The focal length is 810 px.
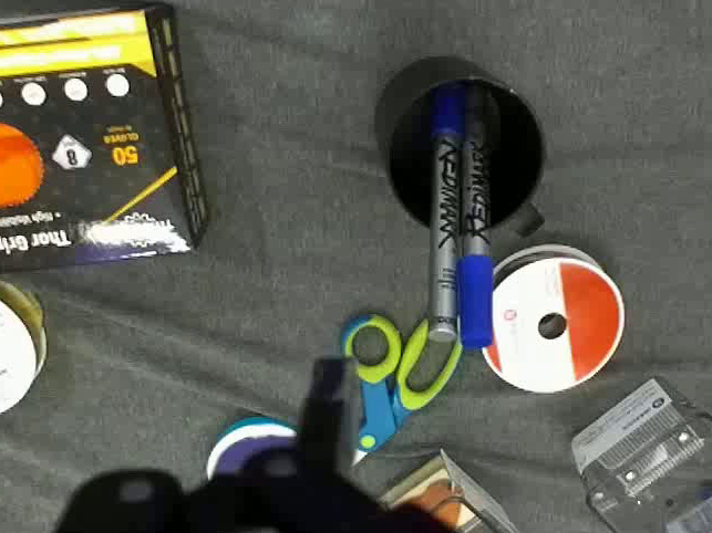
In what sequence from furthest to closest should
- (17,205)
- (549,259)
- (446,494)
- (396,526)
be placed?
(446,494) → (549,259) → (17,205) → (396,526)

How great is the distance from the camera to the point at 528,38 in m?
0.50

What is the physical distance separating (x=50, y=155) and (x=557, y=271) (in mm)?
312

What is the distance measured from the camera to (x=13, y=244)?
0.47 m

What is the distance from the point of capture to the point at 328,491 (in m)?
0.11

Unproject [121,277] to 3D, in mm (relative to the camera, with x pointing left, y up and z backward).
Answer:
(151, -7, -545)

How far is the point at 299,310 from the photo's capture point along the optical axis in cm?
55.9

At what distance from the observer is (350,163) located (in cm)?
52.4

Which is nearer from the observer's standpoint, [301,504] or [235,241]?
[301,504]

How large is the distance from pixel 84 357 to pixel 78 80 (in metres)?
0.20

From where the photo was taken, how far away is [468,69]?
0.44 meters

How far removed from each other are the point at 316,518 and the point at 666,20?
18.68 inches

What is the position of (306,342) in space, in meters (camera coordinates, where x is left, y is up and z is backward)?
(0.034, -0.053, -0.567)

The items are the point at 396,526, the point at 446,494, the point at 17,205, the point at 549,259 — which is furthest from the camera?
the point at 446,494

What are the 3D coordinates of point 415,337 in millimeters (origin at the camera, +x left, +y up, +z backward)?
(-42, -50, -561)

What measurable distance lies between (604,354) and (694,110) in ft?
0.57

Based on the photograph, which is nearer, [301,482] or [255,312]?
[301,482]

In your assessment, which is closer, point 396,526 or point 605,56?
point 396,526

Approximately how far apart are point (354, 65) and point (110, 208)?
0.543 ft

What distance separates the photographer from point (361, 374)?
22.39 inches

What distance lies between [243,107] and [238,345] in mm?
162

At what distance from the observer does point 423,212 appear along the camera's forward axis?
0.48 m

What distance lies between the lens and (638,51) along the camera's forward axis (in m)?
0.50
